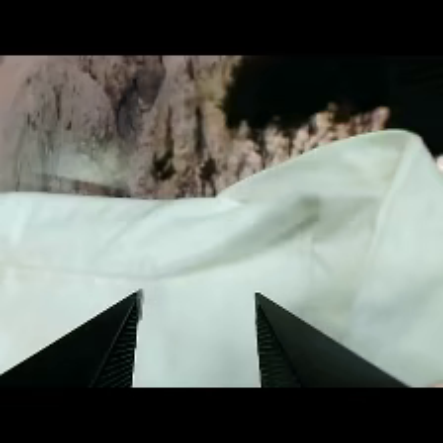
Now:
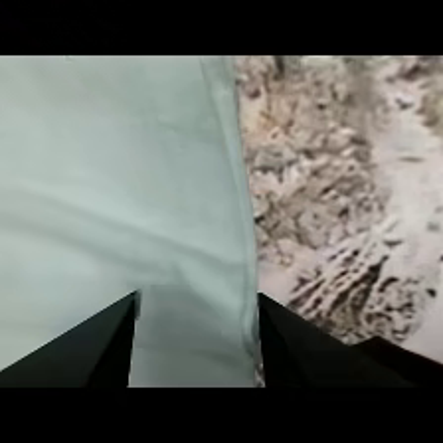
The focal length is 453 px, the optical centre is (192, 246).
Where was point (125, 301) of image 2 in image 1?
on the gripper
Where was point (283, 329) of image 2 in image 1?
on the gripper
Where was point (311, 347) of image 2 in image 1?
on the gripper
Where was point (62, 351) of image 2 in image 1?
on the gripper
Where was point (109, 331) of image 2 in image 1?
on the gripper
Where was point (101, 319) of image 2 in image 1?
on the gripper
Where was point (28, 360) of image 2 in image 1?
on the gripper
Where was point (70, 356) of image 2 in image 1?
on the gripper
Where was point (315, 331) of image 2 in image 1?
on the gripper
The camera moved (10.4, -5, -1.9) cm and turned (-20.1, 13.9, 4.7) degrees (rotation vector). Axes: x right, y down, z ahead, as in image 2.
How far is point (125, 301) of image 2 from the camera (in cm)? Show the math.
In image 1: it moves with the camera, so can't triangulate
Depth by eye ≈ 18.5 cm
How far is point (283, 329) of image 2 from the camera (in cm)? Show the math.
In image 1: it moves with the camera, so can't triangulate
Depth by eye ≈ 16.1 cm
